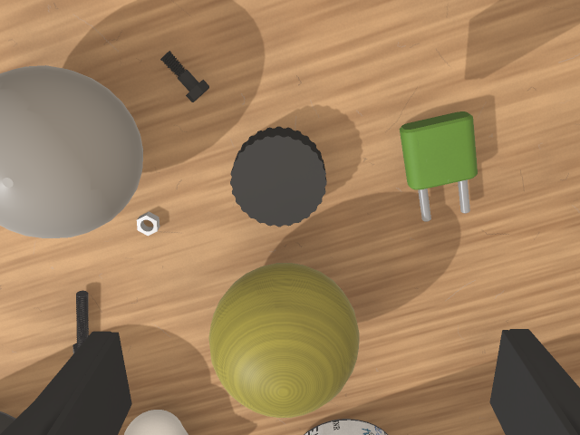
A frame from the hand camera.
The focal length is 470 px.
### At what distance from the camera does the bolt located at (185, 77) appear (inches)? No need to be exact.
Depth: 8 in.

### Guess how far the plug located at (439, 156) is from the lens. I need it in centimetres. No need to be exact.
Somewhere near 21 cm.

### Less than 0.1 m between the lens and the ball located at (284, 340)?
No

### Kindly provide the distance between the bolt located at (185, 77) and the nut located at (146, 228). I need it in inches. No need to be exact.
Just about 3 in.

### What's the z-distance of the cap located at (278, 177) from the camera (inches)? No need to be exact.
Looks like 8 in.

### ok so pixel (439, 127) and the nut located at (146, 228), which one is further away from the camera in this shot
I'd go with the nut located at (146, 228).

